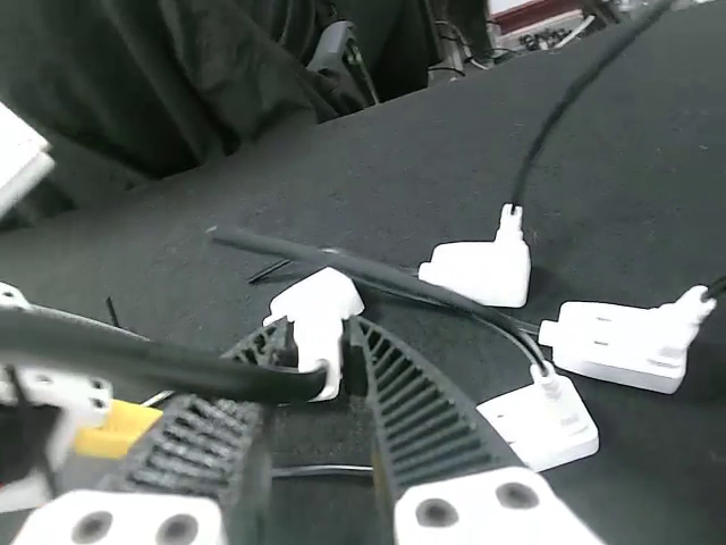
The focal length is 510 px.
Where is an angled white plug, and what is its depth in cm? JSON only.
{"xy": [483, 269], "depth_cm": 25.3}
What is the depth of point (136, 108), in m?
0.43
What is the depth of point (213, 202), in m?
0.42
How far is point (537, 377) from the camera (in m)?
0.22
